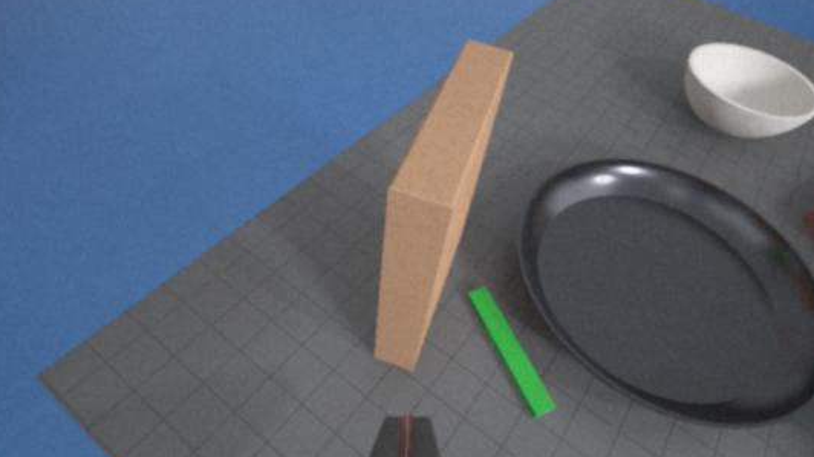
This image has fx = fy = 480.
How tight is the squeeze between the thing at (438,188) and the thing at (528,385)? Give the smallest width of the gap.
1.2 cm
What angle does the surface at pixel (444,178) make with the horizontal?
0 deg
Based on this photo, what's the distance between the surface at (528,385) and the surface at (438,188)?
11.5 cm
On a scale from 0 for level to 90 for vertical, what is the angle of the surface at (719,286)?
0 deg
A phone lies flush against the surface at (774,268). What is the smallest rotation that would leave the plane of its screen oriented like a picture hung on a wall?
47 deg
